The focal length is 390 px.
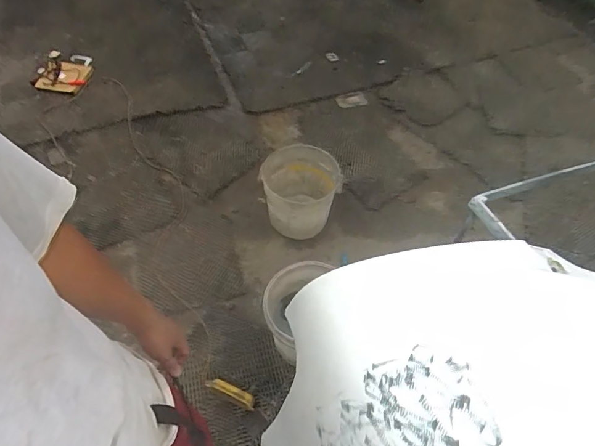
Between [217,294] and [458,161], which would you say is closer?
[217,294]

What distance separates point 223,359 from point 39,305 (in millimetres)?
1243

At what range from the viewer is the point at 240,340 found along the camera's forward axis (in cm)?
146.3

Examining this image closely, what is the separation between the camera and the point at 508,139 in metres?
2.039

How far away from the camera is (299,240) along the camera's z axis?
67.56 inches

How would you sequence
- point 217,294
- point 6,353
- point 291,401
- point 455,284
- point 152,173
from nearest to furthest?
point 6,353 < point 455,284 < point 291,401 < point 217,294 < point 152,173

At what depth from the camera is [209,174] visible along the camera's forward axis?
190.7 cm

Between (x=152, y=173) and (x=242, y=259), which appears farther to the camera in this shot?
(x=152, y=173)

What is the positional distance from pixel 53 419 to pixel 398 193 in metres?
1.803

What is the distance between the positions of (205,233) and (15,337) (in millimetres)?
1496

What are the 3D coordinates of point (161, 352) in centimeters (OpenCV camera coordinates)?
(-22.8, 21.7, 64.8)

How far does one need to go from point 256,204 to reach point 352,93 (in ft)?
2.998

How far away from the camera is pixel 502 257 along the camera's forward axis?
0.541 metres

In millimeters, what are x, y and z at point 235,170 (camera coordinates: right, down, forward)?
(-304, -261, 1910)

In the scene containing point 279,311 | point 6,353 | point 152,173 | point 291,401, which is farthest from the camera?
point 152,173

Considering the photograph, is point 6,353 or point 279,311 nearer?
point 6,353

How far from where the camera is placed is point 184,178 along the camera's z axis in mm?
1877

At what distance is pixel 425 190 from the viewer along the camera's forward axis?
75.84 inches

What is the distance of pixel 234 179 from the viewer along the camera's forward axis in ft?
6.130

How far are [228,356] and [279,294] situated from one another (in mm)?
311

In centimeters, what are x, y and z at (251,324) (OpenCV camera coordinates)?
(-17.9, 39.3, 150.2)

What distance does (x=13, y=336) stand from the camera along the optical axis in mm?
232

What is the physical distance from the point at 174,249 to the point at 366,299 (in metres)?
1.250
